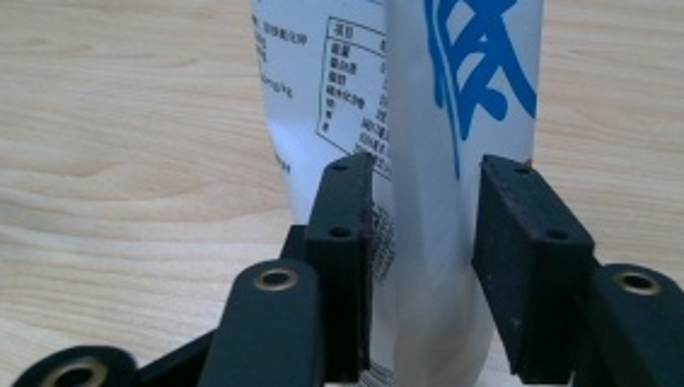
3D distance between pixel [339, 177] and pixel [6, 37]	0.38 metres
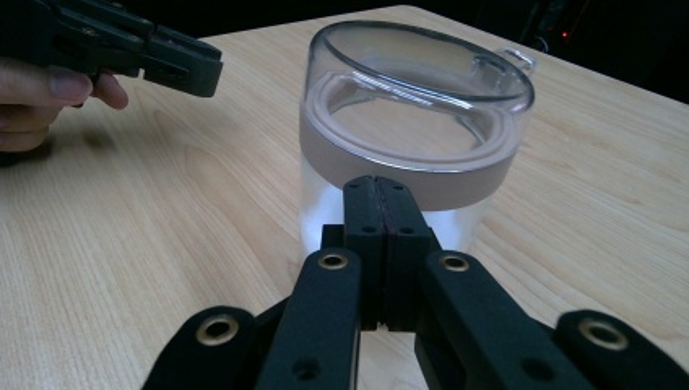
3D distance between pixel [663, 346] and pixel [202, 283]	0.22 metres
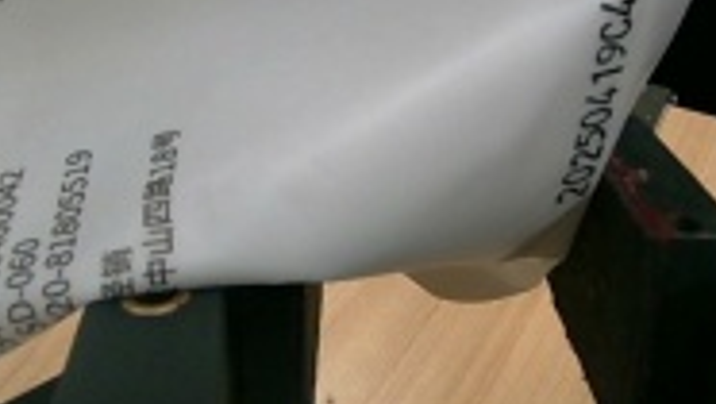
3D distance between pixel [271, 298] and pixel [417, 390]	0.18 metres
